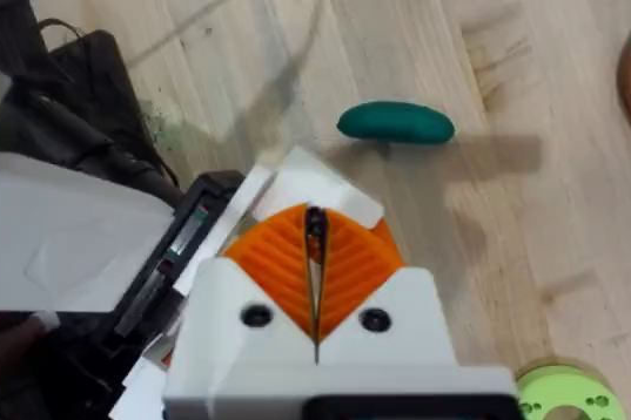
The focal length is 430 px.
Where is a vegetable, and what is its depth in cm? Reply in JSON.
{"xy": [397, 123], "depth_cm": 33.5}
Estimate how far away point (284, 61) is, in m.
0.374
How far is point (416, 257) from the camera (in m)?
0.376
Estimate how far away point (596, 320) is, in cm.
35.5
